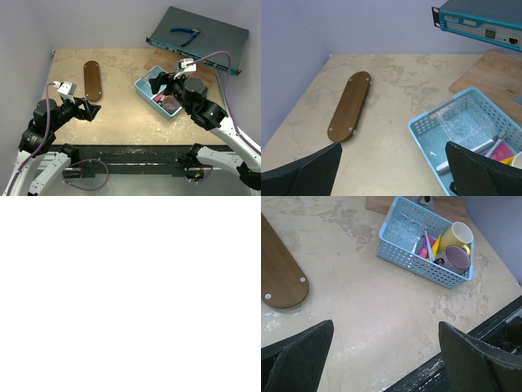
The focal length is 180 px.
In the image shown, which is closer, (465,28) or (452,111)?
(465,28)

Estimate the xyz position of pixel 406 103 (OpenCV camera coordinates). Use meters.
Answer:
(0.050, 0.019, 0.607)

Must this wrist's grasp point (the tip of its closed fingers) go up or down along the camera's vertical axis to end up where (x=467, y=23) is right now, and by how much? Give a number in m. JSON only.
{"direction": "up", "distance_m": 0.164}

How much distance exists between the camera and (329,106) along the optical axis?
717 mm

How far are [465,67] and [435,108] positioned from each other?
26.0cm

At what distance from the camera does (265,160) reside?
2.129ft

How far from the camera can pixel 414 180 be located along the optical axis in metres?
0.451

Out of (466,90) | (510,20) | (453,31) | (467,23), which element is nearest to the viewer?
(510,20)

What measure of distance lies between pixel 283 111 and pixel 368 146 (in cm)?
47.1

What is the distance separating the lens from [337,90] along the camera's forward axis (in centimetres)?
76.1

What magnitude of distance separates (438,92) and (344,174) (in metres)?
0.390

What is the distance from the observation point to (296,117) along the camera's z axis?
2.415ft

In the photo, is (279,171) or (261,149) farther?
(261,149)

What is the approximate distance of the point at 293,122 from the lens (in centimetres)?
72.7

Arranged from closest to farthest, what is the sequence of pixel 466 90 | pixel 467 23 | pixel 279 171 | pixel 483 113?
1. pixel 279 171
2. pixel 467 23
3. pixel 483 113
4. pixel 466 90

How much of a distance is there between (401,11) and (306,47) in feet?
1.630

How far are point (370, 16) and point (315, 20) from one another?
0.290 meters

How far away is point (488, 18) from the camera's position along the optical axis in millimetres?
267

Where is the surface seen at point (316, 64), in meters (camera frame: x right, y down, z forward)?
(-0.382, -0.171, 0.909)

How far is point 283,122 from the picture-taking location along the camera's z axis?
2.447 ft

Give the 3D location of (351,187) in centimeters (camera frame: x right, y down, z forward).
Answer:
(-11.0, 24.9, 48.9)

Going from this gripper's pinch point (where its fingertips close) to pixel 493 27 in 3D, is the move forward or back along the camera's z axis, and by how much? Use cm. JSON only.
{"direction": "forward", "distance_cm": 12.3}

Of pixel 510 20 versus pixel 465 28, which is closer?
pixel 510 20

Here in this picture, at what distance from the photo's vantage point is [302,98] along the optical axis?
31.44 inches

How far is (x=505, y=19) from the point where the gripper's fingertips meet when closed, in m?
0.250

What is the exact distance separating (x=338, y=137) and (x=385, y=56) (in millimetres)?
411

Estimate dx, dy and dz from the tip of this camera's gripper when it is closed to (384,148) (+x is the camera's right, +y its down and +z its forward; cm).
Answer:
(-2.2, 11.2, 38.5)
